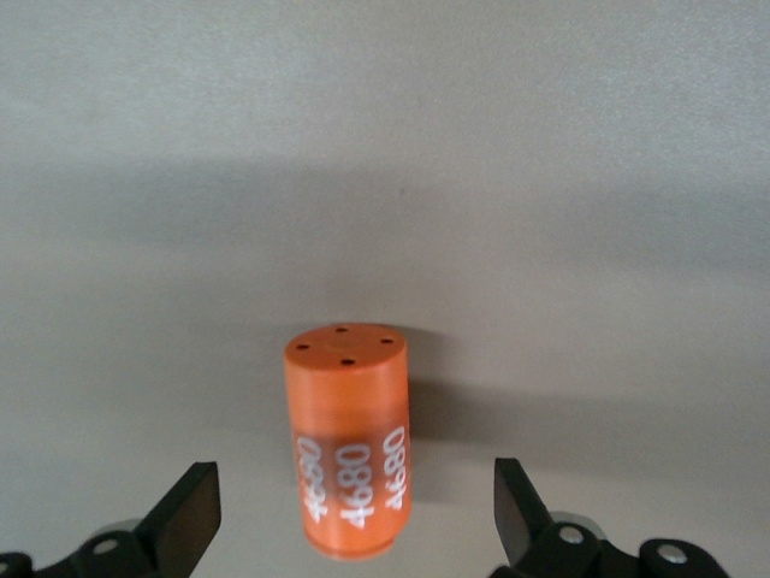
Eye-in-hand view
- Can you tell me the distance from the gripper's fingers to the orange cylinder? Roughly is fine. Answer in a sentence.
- The gap is 11 mm.
